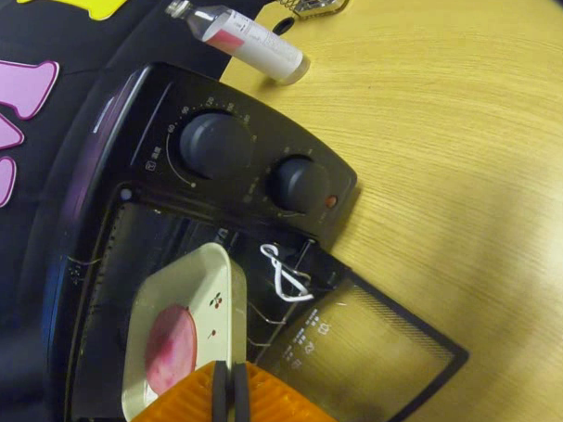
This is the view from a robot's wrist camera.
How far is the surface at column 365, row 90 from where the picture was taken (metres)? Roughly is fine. approx. 0.28 metres
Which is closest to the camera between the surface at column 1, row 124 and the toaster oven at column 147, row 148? the toaster oven at column 147, row 148
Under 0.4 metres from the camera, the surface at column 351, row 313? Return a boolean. true
